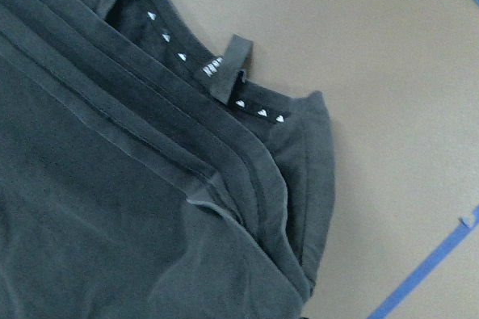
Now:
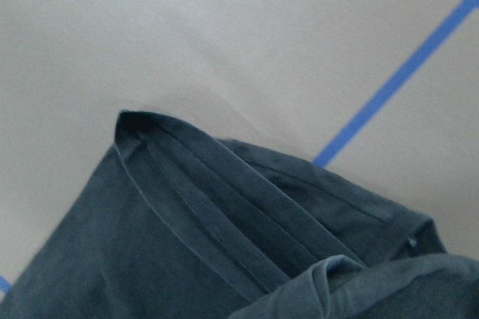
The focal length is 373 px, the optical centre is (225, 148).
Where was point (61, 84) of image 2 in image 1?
out of view
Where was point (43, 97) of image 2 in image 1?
out of view
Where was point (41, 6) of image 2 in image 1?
out of view
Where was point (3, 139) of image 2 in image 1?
out of view
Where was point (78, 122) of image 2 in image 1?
out of view
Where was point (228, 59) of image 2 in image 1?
out of view
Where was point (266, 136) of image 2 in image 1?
out of view
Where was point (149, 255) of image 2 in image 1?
out of view
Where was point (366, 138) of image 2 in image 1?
out of view
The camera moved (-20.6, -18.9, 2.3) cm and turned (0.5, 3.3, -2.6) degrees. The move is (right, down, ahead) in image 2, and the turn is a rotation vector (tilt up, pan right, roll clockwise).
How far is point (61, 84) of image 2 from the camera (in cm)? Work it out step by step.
Same point in image 1: out of view, so can't triangulate
Depth ≈ 27.6 cm
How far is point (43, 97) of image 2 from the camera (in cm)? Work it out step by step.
Same point in image 1: out of view, so can't triangulate
Depth ≈ 27.9 cm
